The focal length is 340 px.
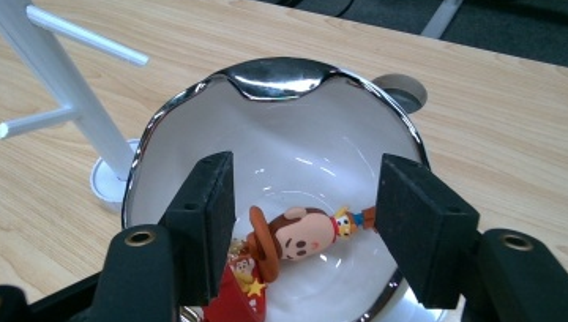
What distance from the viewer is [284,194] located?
20.4 cm

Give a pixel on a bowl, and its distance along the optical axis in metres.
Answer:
(182, 128), 0.171 metres

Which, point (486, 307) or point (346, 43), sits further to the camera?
point (346, 43)

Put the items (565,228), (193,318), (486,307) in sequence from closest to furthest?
1. (486,307)
2. (193,318)
3. (565,228)

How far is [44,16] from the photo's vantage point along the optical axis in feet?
0.51

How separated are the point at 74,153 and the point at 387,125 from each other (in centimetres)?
26.0

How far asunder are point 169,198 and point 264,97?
0.257ft

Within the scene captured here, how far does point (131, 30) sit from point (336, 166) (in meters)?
0.32

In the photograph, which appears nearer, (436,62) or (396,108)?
(396,108)

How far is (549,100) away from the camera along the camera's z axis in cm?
27.5

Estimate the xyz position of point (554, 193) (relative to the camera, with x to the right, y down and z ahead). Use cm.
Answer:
(18.0, 2.2, 22.9)

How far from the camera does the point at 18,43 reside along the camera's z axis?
157 millimetres

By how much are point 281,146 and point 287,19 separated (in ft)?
0.71

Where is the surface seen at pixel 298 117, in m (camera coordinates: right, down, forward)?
(0.008, -0.024, 0.190)

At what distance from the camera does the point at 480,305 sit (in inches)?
2.63

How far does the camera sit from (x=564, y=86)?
28.3cm

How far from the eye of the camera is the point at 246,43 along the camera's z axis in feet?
1.16

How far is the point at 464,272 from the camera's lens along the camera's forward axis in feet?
0.23
